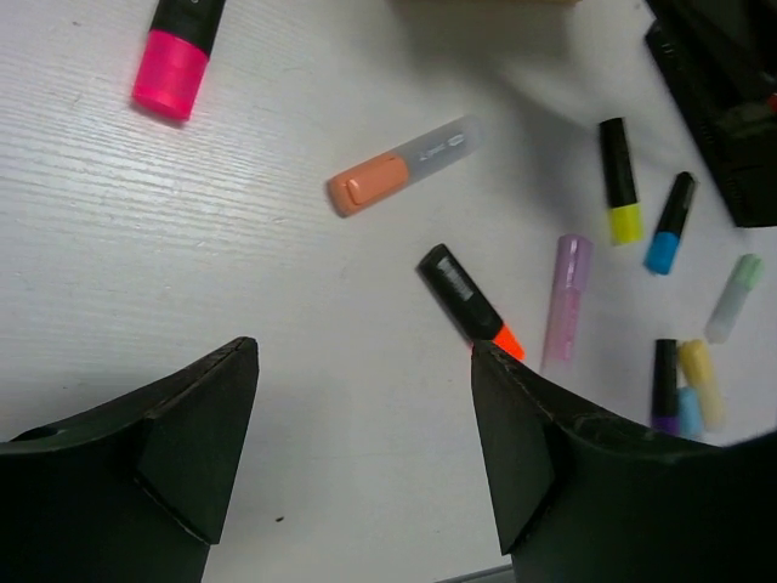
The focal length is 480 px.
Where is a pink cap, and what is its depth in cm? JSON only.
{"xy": [171, 72], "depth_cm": 21.6}
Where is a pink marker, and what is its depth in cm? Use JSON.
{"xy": [576, 249], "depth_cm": 37.1}
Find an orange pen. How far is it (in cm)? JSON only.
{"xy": [359, 187], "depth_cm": 26.8}
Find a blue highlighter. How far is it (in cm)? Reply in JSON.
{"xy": [662, 252], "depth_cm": 43.5}
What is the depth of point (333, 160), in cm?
27.6
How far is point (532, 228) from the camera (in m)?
0.363
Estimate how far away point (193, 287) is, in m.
0.240
